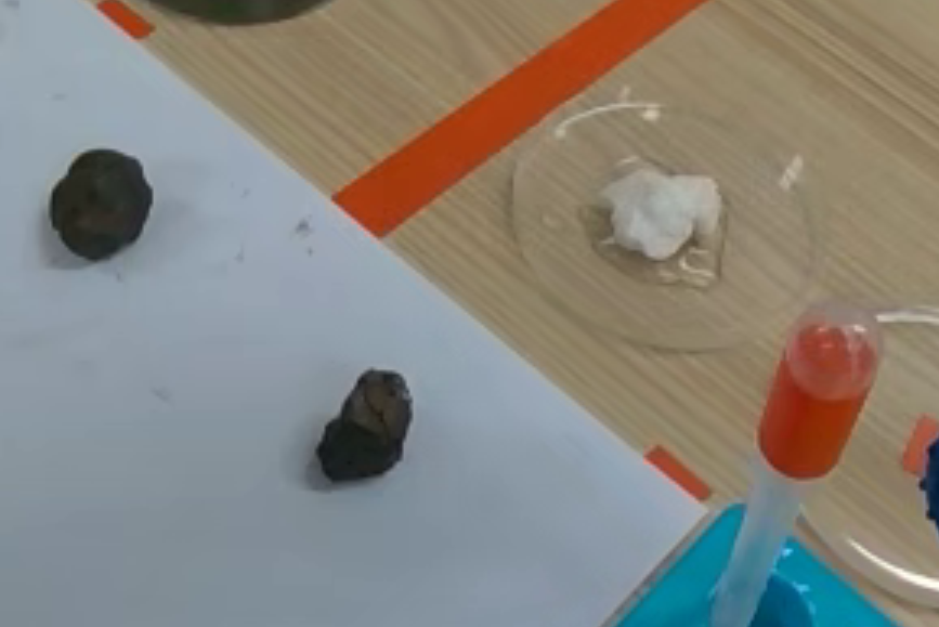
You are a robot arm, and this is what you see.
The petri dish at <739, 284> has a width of 4 in.
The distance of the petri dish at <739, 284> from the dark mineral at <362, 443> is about 5 in.
